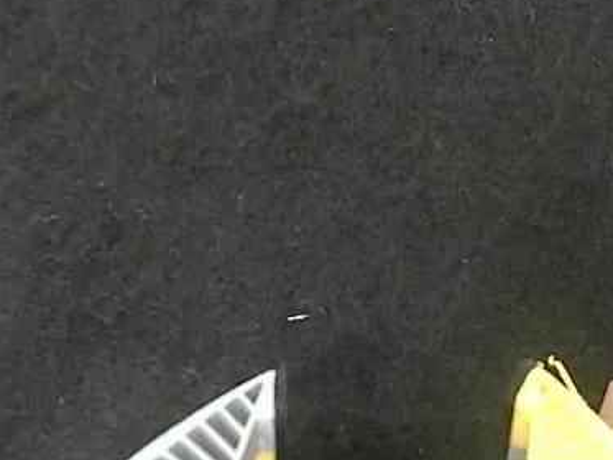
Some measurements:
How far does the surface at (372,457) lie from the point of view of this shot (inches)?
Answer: 6.1in
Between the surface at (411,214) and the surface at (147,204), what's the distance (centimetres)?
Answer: 5.7cm
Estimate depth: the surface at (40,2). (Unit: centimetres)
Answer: 15.7cm
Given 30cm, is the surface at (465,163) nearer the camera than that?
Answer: yes
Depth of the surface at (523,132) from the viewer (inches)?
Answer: 6.9in
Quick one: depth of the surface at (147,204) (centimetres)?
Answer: 15.4cm
